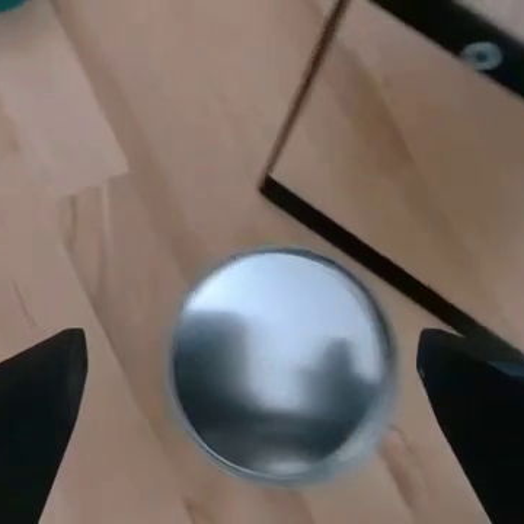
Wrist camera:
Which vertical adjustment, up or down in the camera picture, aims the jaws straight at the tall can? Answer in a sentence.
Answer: Judging by the wrist camera, the tool tip reaches alignment with the tall can by moving down.
